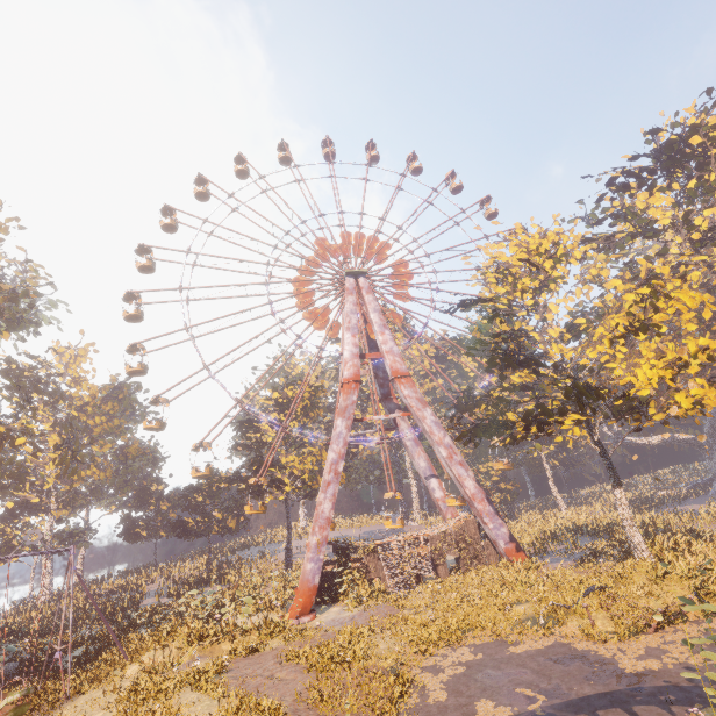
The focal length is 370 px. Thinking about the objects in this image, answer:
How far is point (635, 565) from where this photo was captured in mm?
17198

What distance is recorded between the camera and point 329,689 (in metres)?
12.3

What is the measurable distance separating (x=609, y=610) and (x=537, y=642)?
3.36 meters

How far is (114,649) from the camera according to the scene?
22.7 metres

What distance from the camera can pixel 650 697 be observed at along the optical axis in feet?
32.4

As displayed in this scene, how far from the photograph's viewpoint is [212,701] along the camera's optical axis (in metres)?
12.0

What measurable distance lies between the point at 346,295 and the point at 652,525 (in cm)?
3298

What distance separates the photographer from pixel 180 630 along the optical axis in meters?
20.5

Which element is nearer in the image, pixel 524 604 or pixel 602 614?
pixel 602 614

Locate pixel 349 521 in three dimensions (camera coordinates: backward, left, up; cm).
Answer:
(-7448, 172, -3266)

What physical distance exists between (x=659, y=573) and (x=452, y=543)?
14.3m

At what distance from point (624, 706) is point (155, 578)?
51890 mm

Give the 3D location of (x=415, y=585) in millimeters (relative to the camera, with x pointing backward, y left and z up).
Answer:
(-24646, -3826, -15074)

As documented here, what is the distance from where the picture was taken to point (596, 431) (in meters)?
21.1

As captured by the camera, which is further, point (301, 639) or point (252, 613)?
point (252, 613)

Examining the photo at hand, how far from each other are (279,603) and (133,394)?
146 ft

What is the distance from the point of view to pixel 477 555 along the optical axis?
1089 inches

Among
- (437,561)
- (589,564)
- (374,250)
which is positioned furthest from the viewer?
(374,250)

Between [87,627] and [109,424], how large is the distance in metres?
25.3

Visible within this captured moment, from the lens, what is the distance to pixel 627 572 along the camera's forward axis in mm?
16599

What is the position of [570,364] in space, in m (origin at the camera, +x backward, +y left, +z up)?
(-18.51, -10.64, -0.31)

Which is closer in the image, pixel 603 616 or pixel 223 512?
pixel 603 616

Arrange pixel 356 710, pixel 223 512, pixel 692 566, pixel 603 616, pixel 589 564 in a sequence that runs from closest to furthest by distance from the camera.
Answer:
pixel 356 710, pixel 603 616, pixel 692 566, pixel 589 564, pixel 223 512
